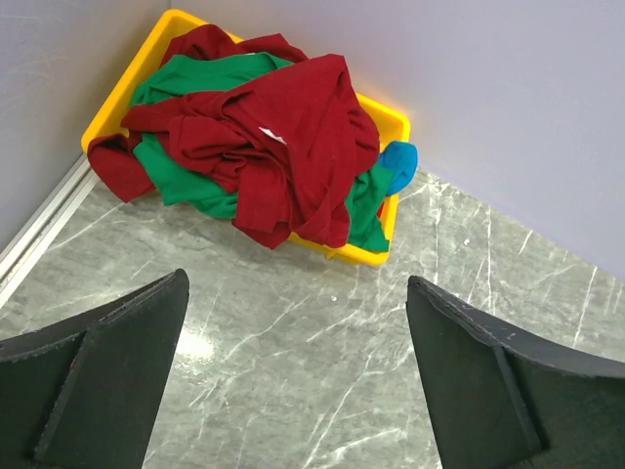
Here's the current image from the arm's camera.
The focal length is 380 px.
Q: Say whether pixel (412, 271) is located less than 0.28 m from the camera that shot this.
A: No.
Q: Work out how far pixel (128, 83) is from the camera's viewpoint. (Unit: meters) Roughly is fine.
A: 0.44
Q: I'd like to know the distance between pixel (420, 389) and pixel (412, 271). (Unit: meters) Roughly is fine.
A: 0.16
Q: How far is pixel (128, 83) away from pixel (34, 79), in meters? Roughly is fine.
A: 0.11
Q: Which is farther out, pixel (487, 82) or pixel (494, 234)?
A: pixel (494, 234)
